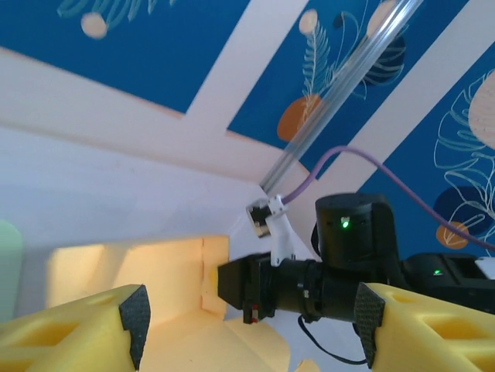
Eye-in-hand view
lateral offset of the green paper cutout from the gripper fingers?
left 28.8 cm
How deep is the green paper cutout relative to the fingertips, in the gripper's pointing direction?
roughly 22.7 cm
